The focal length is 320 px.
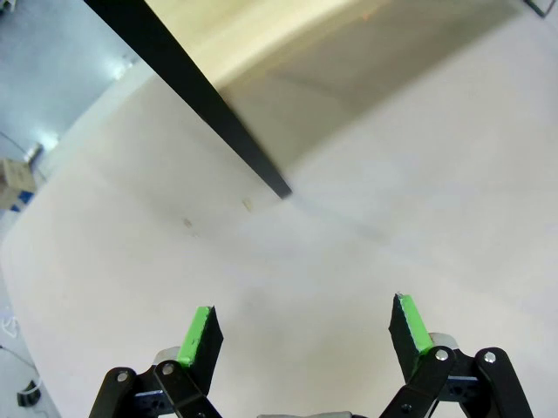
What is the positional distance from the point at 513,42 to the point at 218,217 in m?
0.373

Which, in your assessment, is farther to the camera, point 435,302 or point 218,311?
point 218,311

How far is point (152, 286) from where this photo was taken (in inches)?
10.90

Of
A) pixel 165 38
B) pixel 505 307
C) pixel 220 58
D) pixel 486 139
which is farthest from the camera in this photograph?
pixel 220 58

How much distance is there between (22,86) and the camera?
3.482 feet

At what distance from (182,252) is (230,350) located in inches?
3.86

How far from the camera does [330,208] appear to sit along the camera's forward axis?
0.258 metres

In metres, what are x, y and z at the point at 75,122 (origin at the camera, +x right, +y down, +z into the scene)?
(-1.141, -0.510, 1.443)

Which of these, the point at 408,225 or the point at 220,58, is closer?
the point at 408,225

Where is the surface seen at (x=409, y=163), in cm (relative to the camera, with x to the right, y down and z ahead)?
(10.9, -4.3, 25.1)

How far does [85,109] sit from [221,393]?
173.4 centimetres

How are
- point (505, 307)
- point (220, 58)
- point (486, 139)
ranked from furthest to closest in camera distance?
point (220, 58) → point (486, 139) → point (505, 307)

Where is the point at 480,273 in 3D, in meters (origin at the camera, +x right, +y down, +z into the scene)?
(0.169, 0.051, 0.226)

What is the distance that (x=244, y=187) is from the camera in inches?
10.78

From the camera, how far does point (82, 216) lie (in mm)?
305

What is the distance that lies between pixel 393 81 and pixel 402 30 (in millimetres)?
69

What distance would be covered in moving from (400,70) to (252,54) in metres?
0.149

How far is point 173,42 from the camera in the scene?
78 mm

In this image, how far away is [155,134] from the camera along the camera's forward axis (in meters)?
0.302

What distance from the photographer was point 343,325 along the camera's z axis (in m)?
0.242

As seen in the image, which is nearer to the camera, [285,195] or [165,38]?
[165,38]

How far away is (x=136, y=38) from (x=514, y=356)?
0.335 m

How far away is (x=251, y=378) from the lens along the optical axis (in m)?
0.248
